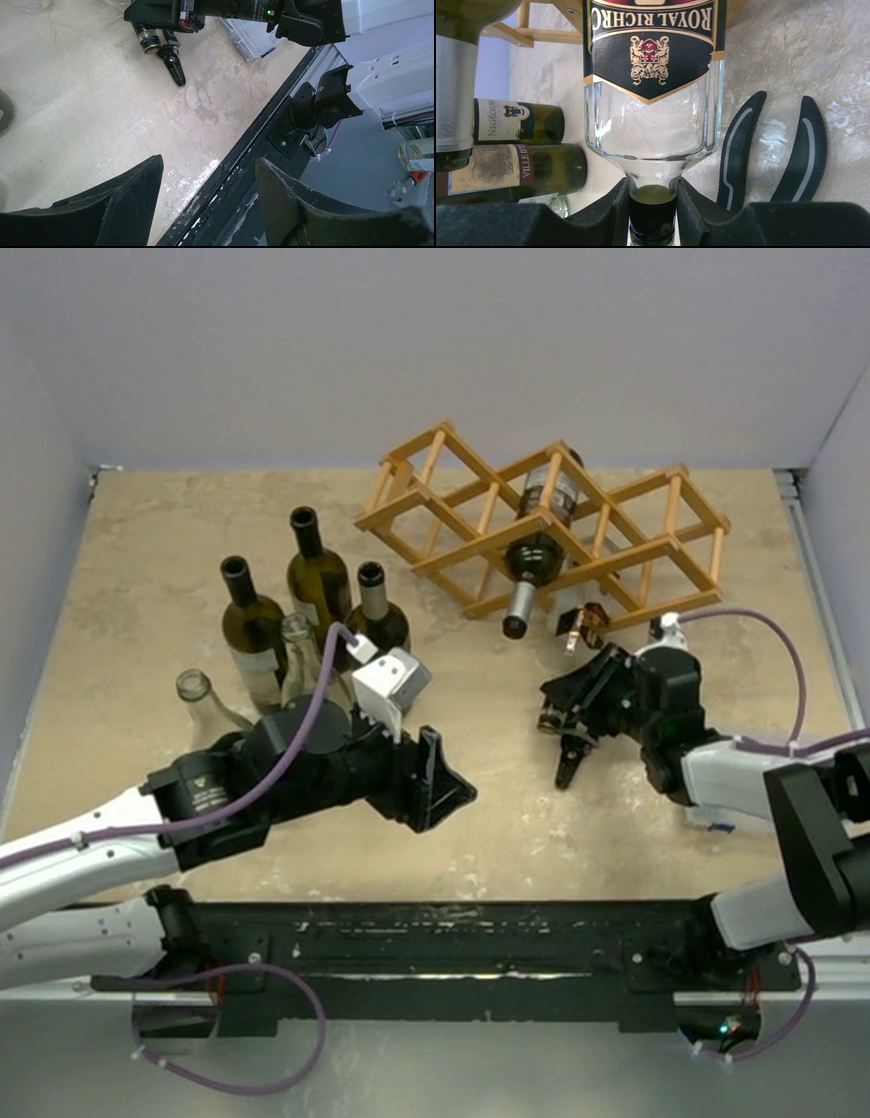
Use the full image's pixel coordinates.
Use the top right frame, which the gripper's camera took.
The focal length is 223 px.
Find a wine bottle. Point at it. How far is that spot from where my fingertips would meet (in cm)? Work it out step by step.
Where the fingertips would meet: pixel (653, 180), depth ≈ 14.6 cm
Wine bottle: pixel (653, 128), depth ≈ 9.3 cm
Forward = object depth − fingertip depth = 9.3 − 14.6 = -5.3 cm
Right of the fingertips ≈ 0.1 cm
Down from the fingertips ≈ -3.5 cm
Straight-line distance = √(forward² + right² + down²) = √((-5.3)² + 0.1² + (-3.5)²) = 6.4 cm
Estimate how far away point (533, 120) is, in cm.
34.3
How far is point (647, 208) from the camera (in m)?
0.111
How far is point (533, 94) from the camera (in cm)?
51.8
